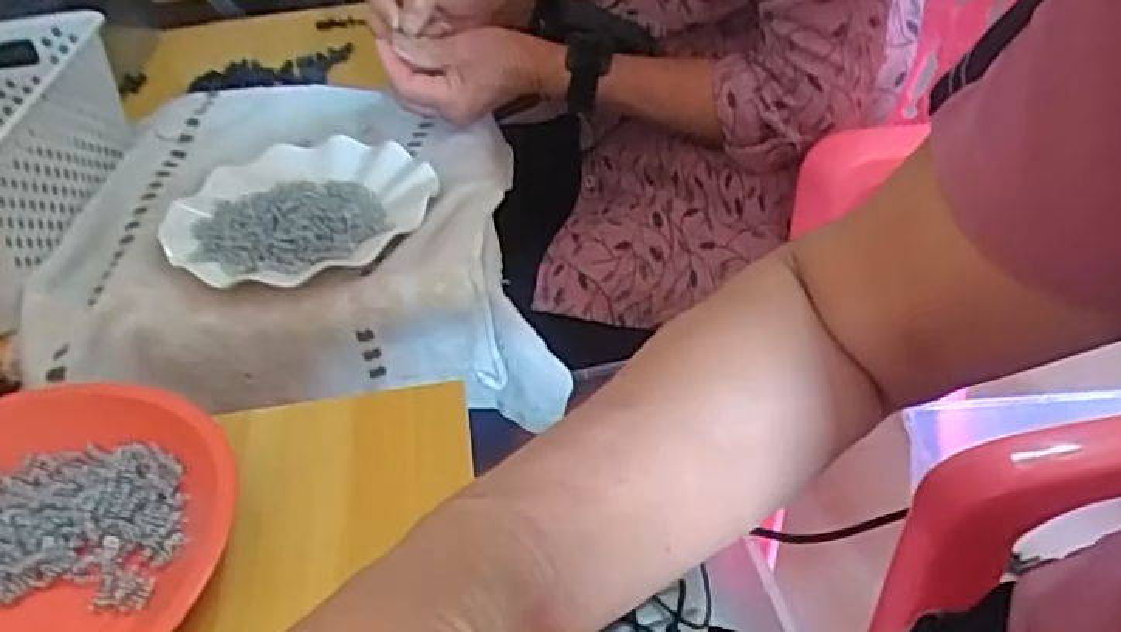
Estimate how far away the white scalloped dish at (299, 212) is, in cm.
62.7
